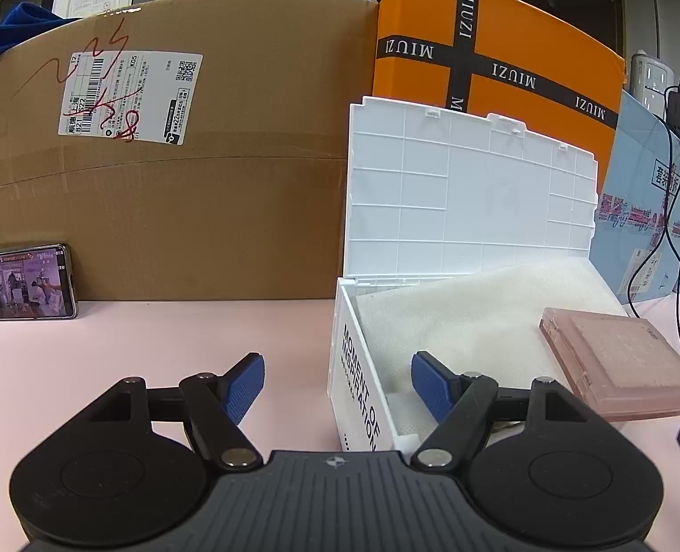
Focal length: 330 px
Query: Relative to the camera, is the big cardboard box at (x=178, y=190) nearer than the orange box at (x=514, y=64)?
Result: No.
Query: Which is nearer to us in this shot, point (x=285, y=205) or point (x=371, y=56)?
Result: Point (x=371, y=56).
Query: Less than 3in from the camera: is that where point (x=543, y=173) is?
Result: No.
Query: Tell me the distance between the camera and point (x=250, y=277). No need to be exact.
Result: About 12in.
Query: How far from the camera would you say point (x=221, y=321) is? No need to be exact.
Result: About 12in.
Query: What is the depth value of point (x=178, y=148)? No need to be exact.
Result: About 9in.
Query: Distance between the orange box at (x=514, y=64) and the big cardboard box at (x=178, y=190) please
No need to be exact.
Result: About 11in.
Query: What's the as-the-crow-flies distance from point (x=178, y=148) to point (x=543, y=173)? No need to be exact.
Result: About 11in.
